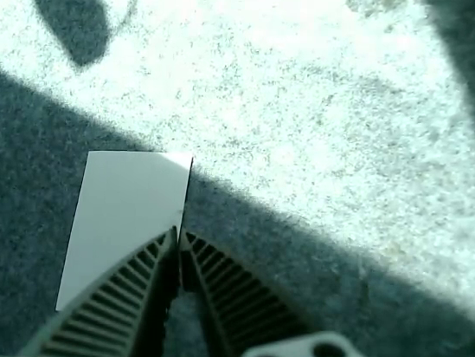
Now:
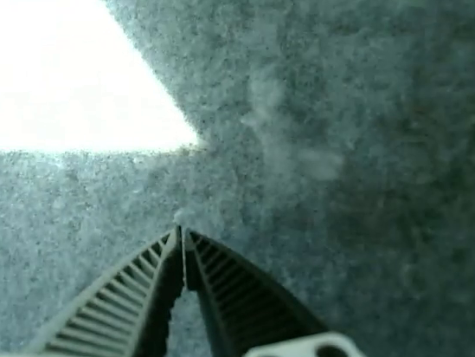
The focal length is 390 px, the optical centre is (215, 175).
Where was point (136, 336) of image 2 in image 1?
on the gripper
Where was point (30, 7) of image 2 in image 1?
[358, 74]
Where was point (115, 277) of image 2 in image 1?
on the gripper
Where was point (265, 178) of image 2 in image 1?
out of view
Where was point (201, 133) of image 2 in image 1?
out of view
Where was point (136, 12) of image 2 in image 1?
out of view
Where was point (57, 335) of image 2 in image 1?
on the gripper
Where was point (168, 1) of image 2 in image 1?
out of view
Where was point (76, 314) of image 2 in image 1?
on the gripper
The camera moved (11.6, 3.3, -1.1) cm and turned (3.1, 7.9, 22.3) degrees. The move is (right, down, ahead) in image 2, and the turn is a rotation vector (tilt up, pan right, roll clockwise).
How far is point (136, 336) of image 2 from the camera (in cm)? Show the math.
Match in image 1: it moves with the camera, so can't triangulate
Depth by eye ≈ 8.3 cm
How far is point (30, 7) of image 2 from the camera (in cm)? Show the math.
Match in image 1: (358, 74)
Lens distortion: small
Without the rotation = (358, 74) rotated by (-3.1, -7.9, -22.3) degrees = (257, 64)
Disparity in x = 257 − 30 = 227 px
Pixels from centre = 257 − 215 = 42 px
Depth = (focal length × move right − pixels from centre × move ahead) ÷ disparity = (390 × 11.6 − 42 × (-1.1)) ÷ 227 = (4524 − (-46.2)) ÷ 227 = 4570.2 ÷ 227 = 20.1 cm
